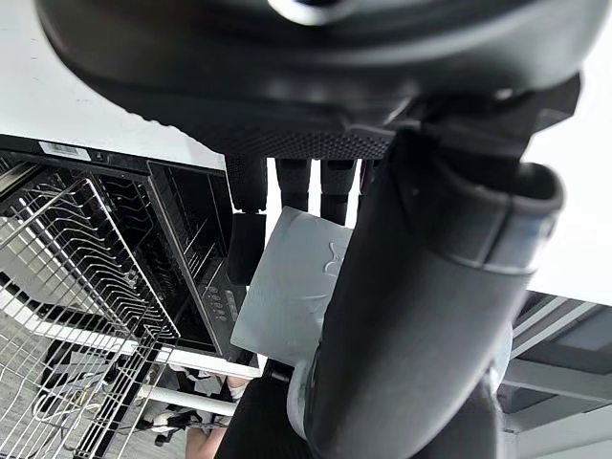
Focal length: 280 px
Along the camera's viewing axis, the point at column 249, row 240 is 5.4in out.
Between the point at column 290, row 355 and the point at column 27, row 57, the nearer to the camera turns out to be the point at column 290, row 355.
In this image, the depth of the point at column 136, row 135 is roughly 11.4in.
From the look of it, the point at column 100, row 149 is 12.4in from the camera.
In the comparison between the point at column 98, row 289 and the point at column 56, row 158, the closer to the camera is the point at column 56, row 158.
